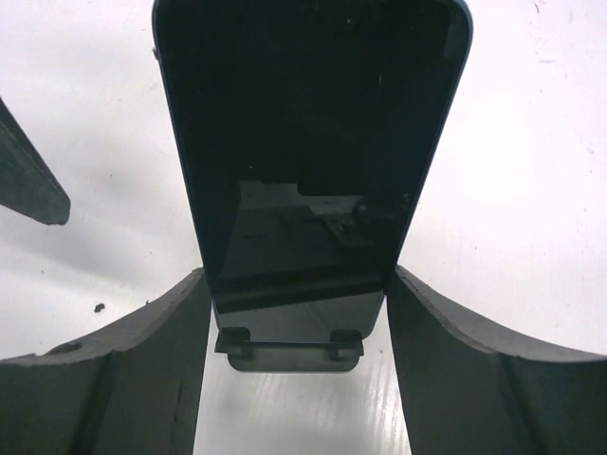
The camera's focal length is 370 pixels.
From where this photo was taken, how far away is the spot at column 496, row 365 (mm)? 63 mm or so.
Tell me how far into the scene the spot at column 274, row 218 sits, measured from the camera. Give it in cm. Its depth is about 11.6 cm.
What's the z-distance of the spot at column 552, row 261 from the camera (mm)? It's roughly 228 mm from the lens.
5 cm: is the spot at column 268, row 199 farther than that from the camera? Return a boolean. True
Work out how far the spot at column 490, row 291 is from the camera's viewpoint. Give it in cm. 21.8 cm or so.
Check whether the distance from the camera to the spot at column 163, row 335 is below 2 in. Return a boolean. False
